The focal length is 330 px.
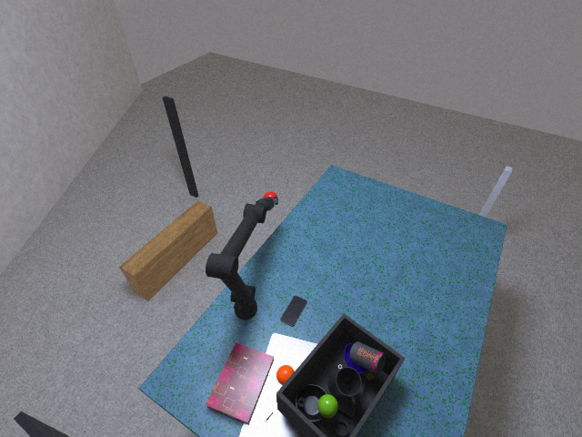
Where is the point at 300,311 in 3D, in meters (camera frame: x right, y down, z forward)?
(0.042, 0.409, 1.469)

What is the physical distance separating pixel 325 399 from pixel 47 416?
1875 millimetres

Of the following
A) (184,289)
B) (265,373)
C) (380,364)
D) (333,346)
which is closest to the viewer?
(380,364)

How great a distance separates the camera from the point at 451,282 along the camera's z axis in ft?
5.20

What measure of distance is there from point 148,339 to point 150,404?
43.4cm

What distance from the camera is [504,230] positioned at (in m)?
1.82

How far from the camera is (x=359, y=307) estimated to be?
149.4 centimetres

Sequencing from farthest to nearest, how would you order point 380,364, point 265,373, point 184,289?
1. point 184,289
2. point 265,373
3. point 380,364

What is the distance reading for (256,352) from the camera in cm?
131.4

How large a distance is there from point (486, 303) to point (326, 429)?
35.54 inches

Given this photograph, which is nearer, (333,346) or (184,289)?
(333,346)

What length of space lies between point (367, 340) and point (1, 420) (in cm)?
224.1

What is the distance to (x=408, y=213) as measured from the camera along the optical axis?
75.44 inches

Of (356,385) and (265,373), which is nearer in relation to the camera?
(356,385)

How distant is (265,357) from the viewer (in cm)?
130.2

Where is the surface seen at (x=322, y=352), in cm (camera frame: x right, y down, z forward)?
(11.9, 50.7, 126.7)

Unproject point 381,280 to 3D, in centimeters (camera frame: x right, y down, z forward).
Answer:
(43.0, 29.6, 159.3)

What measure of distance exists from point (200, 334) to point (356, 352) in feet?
2.12

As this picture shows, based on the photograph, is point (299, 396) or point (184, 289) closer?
point (299, 396)

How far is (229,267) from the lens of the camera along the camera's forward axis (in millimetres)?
1041

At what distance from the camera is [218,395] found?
3.954ft

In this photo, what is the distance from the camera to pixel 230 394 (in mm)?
1207

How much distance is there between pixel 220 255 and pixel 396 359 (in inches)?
28.14
